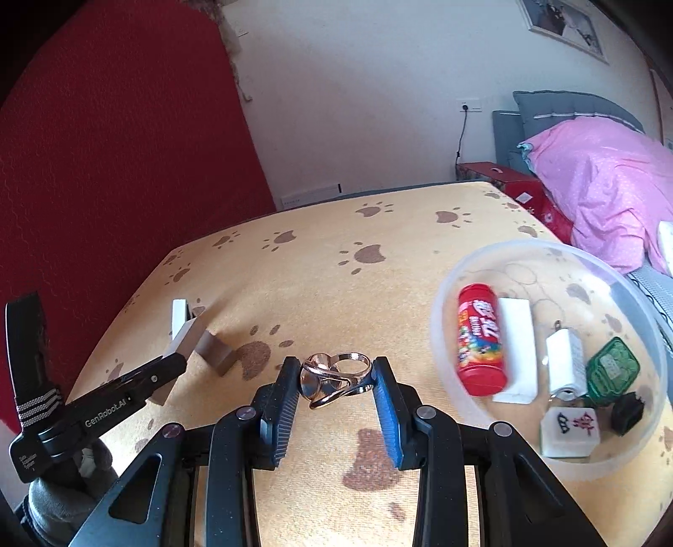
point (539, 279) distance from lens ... 21.0 centimeters
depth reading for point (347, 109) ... 124.3 centimeters
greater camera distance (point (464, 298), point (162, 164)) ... point (162, 164)
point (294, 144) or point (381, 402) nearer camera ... point (381, 402)
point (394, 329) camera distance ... 21.5 centimeters
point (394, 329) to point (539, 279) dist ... 16.8 centimeters
